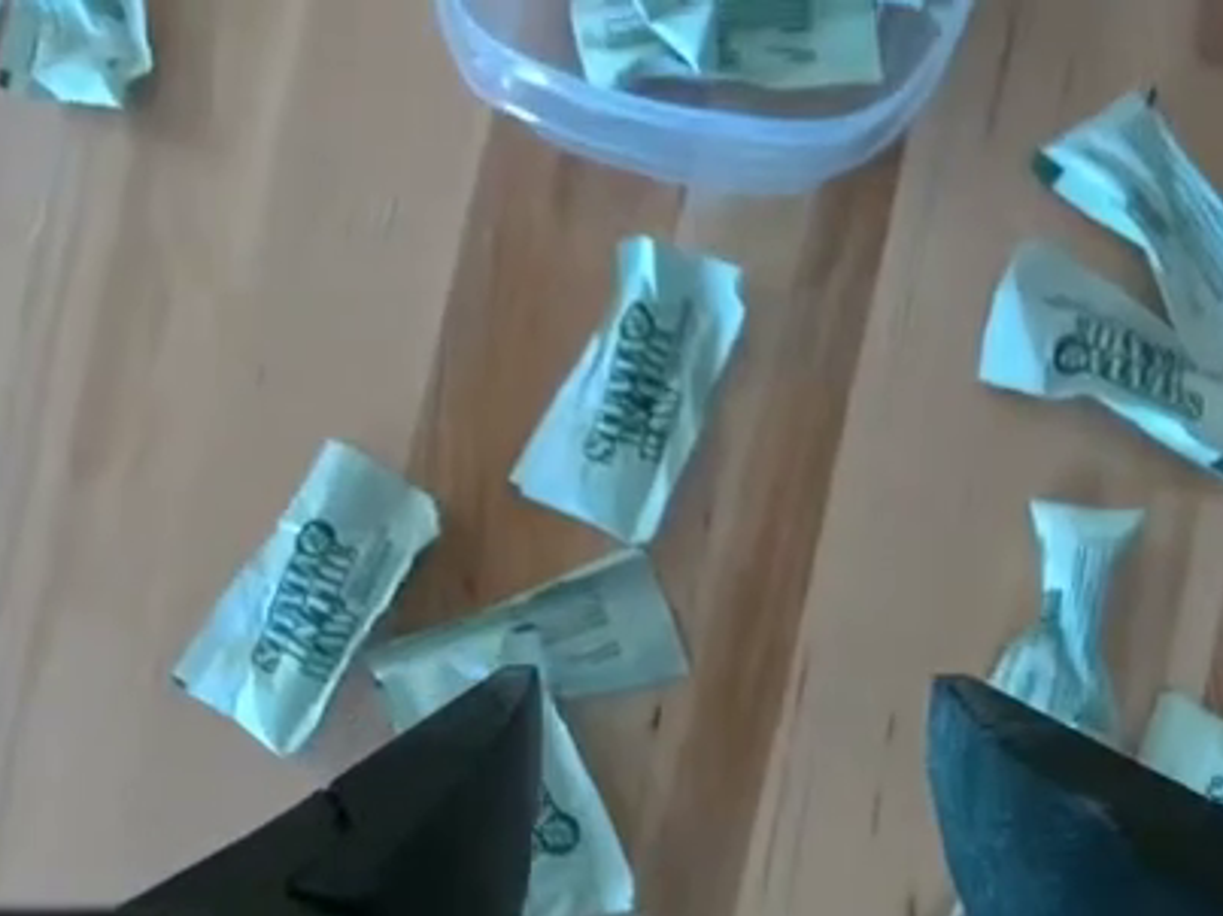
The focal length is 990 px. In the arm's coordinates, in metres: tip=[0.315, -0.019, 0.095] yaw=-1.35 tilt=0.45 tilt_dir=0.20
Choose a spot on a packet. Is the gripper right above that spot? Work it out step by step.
Packet: pixel (265, 662)
Where the gripper would land: (704, 693)
Offset right in the image: about -0.090 m
Offset up in the image: about 0.006 m
Image right, in the arm's axes = (cos(yaw), sin(yaw)) = (cos(-1.35), sin(-1.35)) = (0.219, -0.976)
Image up, in the arm's axes = (-sin(yaw), cos(yaw)) = (0.976, 0.219)
Move = offset right * image right + offset up * image up = -0.090 * (0.219, -0.976) + 0.006 * (0.976, 0.219) = (-0.014, 0.089) m
Goal = tip + move = (0.315, -0.019) + (-0.014, 0.089) = (0.301, 0.070) m
Length of the move = sqrt((-0.014)^2 + 0.089^2) = 0.090 m
Lined up (within 0.02 m)? 0.090 >= 0.02, so no
